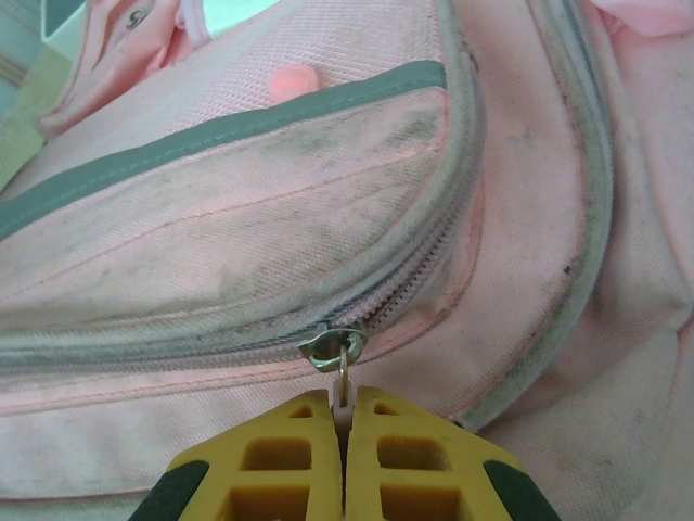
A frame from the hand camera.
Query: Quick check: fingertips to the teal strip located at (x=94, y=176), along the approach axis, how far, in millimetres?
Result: The teal strip located at (x=94, y=176) is 55 millimetres ahead.
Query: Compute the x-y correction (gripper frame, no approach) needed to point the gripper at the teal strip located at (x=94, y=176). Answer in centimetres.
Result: Aligning the claw with the teal strip located at (x=94, y=176) in the end effector's frame takes 7.6 centimetres to the left and 3.7 centimetres up.
